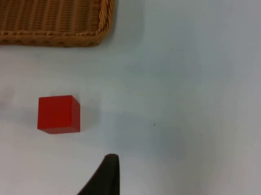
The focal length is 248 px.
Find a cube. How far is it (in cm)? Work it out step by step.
Position in the image: (59, 114)
Edges: (38, 114), (80, 114)
Span in pixels = 80 - 38 = 42 px
Actual span: about 6.4 cm
Depth = focal length * actual span / span in pixels = 248 * 6.4 / 42 = 37.8 cm
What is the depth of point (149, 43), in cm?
44.7
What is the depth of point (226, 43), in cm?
43.9
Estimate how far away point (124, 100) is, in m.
0.415
